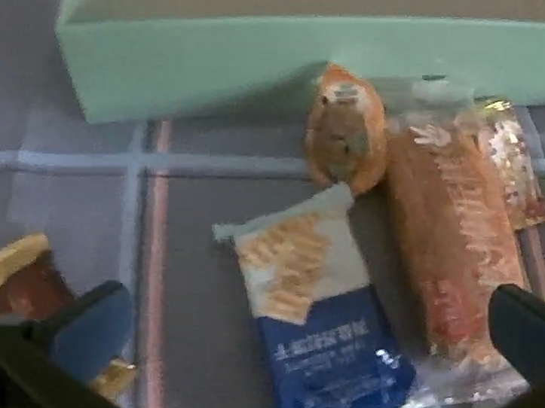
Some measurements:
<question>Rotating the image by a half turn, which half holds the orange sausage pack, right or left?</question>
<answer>left</answer>
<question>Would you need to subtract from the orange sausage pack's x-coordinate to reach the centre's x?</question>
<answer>yes</answer>
